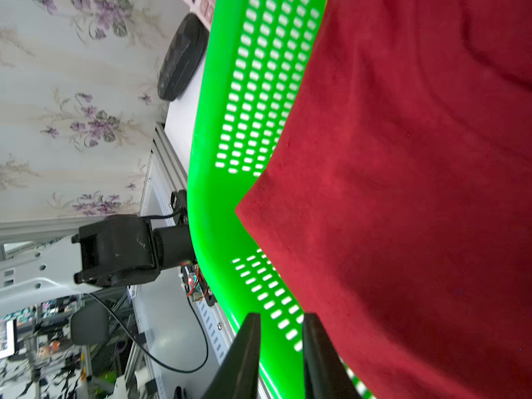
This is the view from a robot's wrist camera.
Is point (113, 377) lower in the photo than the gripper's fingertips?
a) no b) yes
b
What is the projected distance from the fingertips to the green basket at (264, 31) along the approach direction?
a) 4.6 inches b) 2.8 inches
a
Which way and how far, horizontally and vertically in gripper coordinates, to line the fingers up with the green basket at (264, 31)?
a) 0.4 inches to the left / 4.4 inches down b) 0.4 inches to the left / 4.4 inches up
b
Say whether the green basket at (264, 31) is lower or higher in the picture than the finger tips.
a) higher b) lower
a
